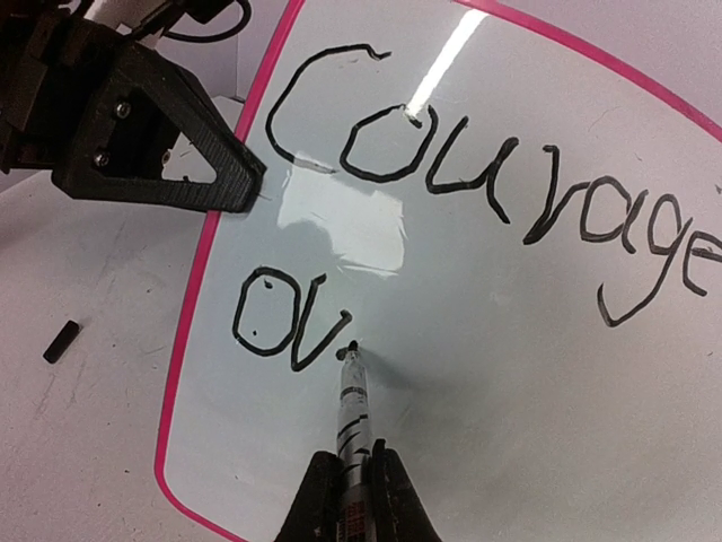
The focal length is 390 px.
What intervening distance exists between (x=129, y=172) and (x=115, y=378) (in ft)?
0.64

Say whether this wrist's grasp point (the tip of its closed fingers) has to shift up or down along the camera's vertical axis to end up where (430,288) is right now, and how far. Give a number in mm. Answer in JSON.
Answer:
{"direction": "up", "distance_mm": 45}

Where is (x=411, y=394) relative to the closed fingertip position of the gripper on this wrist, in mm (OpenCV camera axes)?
(21, -3, 52)

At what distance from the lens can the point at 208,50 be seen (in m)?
0.62

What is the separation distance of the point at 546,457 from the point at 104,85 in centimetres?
23.4

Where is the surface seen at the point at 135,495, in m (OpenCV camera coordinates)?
(-0.145, 0.150, 0.203)

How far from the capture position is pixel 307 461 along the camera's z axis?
6.26 inches

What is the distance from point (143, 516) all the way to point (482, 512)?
0.21m

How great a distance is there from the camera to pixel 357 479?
0.256 ft

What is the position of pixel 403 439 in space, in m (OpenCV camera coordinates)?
(0.021, 0.069, 0.149)

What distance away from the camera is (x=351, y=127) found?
135 mm

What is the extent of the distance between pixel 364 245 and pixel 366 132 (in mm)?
41

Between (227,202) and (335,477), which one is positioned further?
(227,202)

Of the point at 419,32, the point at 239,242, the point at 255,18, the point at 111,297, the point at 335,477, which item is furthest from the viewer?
the point at 255,18

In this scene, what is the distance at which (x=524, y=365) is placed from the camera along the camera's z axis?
13.5 centimetres

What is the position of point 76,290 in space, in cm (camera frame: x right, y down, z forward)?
(-26.8, 1.8, 31.2)

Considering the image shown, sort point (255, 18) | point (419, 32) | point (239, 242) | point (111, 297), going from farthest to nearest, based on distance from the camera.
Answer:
point (255, 18)
point (111, 297)
point (239, 242)
point (419, 32)

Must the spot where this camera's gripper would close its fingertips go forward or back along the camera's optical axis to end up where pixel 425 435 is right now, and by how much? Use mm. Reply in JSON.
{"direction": "forward", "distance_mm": 53}

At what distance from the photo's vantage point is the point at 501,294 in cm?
13.4

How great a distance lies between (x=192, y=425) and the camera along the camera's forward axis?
0.550ft

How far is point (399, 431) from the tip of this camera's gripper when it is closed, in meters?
0.06

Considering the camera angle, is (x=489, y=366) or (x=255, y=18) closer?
(x=489, y=366)

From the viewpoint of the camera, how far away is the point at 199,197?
0.14 meters

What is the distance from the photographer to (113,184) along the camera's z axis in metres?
0.13

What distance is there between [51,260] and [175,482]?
302 mm

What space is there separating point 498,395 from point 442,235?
66 millimetres

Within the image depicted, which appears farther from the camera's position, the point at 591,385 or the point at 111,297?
the point at 111,297
